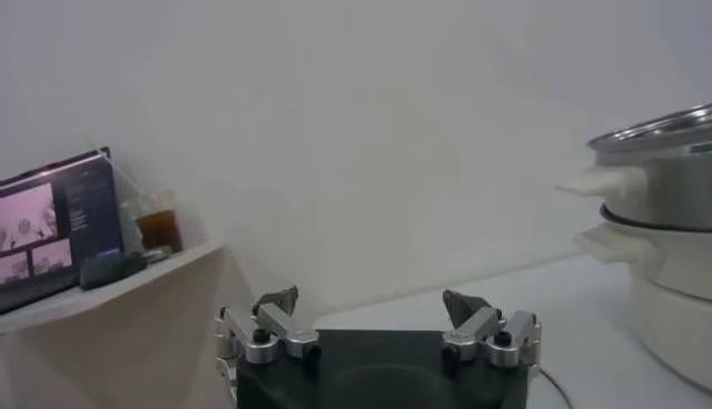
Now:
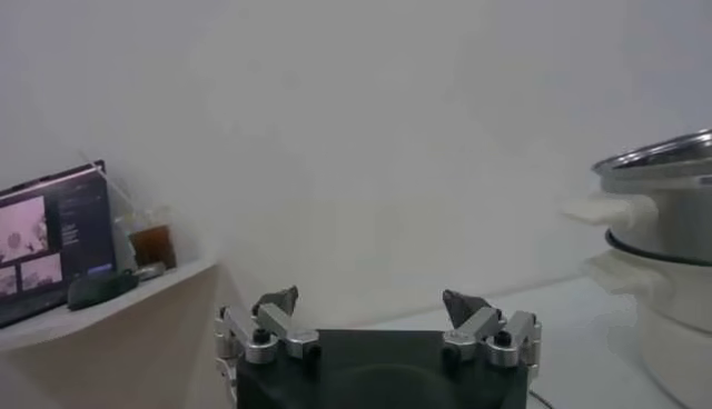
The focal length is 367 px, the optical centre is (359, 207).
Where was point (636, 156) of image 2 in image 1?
[632, 132]
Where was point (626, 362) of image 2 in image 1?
[620, 332]
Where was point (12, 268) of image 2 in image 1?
[23, 254]
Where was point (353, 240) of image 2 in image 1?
[355, 222]
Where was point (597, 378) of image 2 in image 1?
[592, 347]
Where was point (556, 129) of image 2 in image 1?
[556, 109]
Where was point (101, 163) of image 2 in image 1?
[107, 150]
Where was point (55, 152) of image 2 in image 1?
[60, 139]
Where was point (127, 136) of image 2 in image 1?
[131, 122]
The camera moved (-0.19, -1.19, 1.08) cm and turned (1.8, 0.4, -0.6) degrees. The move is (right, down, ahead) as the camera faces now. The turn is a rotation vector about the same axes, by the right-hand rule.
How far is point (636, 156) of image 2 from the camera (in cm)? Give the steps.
In image 1: (632, 132)
Lens distortion: small
Without the rotation = (632, 132) rotated by (-1.8, -0.4, 0.6) degrees = (627, 147)
Shift in x = 627 - 636 = -9 px, too small to triangulate
Depth ≈ 39.4 cm
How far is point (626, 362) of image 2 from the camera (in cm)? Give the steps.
In image 1: (620, 332)
Lens distortion: small
Without the rotation = (620, 332) rotated by (-1.8, -0.4, 0.6) degrees = (618, 347)
Shift in y = 347 - 362 = -15 px
Pixels from centre = 347 - 207 = 140 px
Depth = (focal length · move down - pixels from centre · move ahead) / shift = (367 · (-1.19) - 140 · 1.08) / (-15) = (-436.73 - 151.2) / (-15) = -587.93 / (-15) = 39.2 cm
